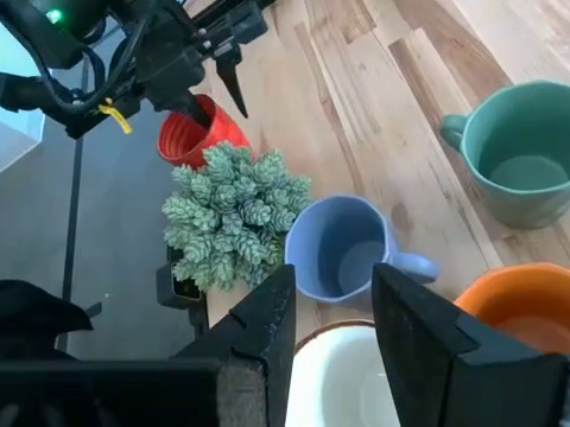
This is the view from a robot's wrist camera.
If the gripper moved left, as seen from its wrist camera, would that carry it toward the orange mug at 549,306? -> no
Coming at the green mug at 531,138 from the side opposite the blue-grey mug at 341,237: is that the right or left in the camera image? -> right
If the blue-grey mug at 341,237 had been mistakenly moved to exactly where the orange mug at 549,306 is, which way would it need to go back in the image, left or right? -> left
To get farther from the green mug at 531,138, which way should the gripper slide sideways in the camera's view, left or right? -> left
